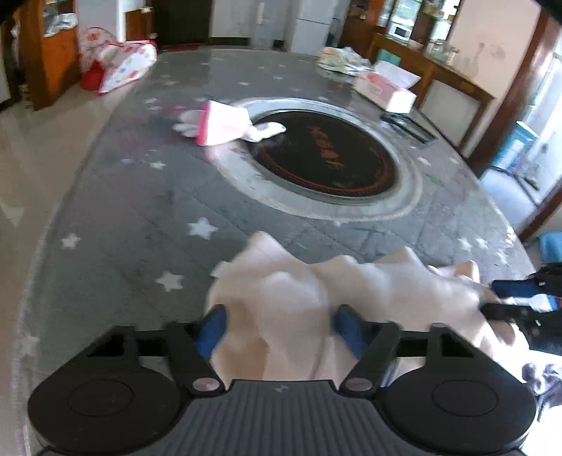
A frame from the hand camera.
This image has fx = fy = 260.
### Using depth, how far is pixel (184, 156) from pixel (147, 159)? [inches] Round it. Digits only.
2

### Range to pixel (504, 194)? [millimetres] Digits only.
1908

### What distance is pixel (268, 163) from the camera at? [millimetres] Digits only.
303

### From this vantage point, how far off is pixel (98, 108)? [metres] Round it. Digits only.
1.60

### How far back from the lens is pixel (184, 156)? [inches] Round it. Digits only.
11

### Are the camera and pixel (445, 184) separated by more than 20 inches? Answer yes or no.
no

